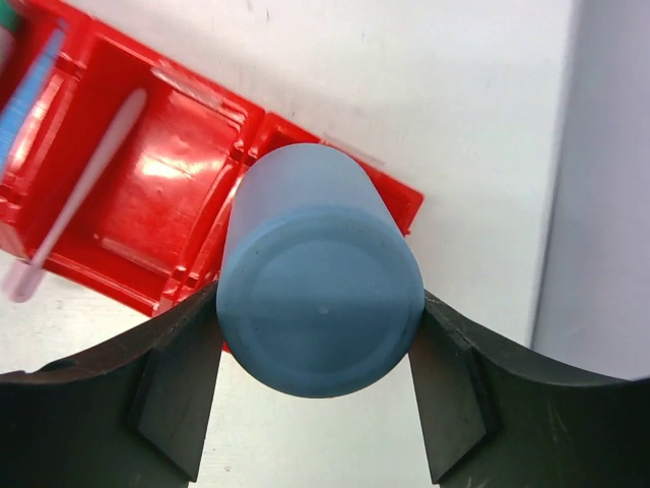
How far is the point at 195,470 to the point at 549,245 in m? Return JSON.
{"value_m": 0.367}

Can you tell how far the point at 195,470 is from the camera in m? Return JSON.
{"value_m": 0.110}

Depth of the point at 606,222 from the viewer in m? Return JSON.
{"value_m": 0.343}

